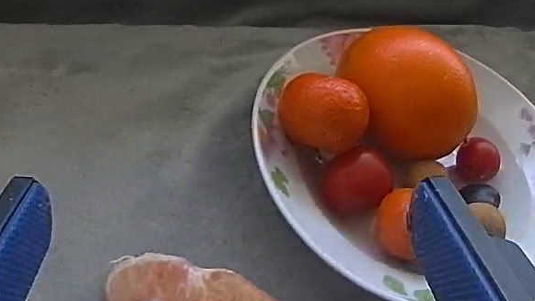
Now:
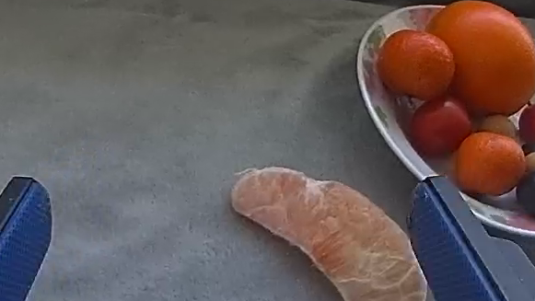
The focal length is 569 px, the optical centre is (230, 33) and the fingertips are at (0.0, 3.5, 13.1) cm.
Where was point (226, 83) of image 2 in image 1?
[106, 147]
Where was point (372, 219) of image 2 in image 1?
out of view
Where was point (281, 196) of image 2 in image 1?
[159, 290]
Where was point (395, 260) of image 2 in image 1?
out of view
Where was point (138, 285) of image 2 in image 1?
out of view
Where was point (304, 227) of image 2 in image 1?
out of view
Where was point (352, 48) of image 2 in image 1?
[251, 92]
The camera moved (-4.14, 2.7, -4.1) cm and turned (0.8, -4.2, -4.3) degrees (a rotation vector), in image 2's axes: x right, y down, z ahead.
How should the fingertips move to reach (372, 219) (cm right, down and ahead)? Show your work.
In image 1: out of view, so can't triangulate
Depth ≈ 22.3 cm
Right of the camera ≈ 5.9 cm
Down from the camera ≈ 7.8 cm
From the fingertips = (right, down, depth) - fingertips = (5.9, 7.8, 22.3) - (0.0, 3.5, 13.1) = (5.9, 4.3, 9.2) cm
Between the fingers? no
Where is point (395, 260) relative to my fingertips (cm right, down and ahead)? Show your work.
In image 1: out of view, so can't triangulate
Depth ≈ 21.1 cm
Right of the camera ≈ 6.7 cm
Down from the camera ≈ 9.2 cm
From the fingertips = (right, down, depth) - fingertips = (6.7, 9.2, 21.1) - (0.0, 3.5, 13.1) = (6.7, 5.7, 8.0) cm
Between the fingers? no
